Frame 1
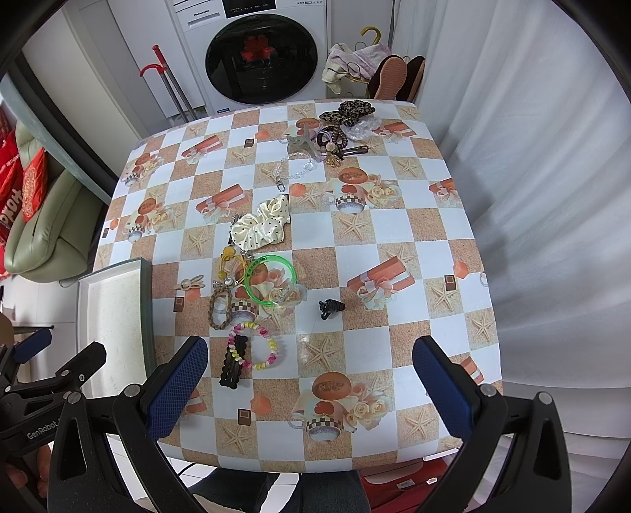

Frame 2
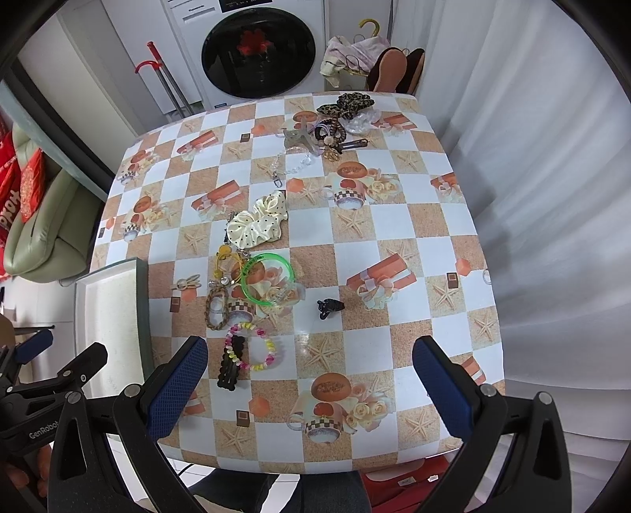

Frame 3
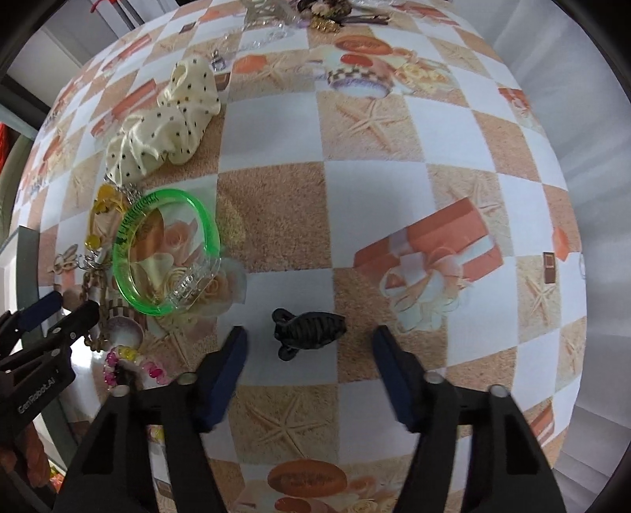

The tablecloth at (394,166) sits 13.4 centimeters from the camera.
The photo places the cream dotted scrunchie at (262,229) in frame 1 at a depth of 34.2 centimeters.
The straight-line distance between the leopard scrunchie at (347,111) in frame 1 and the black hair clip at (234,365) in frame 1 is 51.6 centimeters.
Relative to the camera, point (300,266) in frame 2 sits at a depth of 35.3 centimeters.
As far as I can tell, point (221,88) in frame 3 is 14.4 centimeters from the camera.
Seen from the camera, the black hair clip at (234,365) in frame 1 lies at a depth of 31.4 centimeters.
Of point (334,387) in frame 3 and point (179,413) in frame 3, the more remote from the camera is point (334,387) in frame 3.
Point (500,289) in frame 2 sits 48.2 centimeters from the camera.
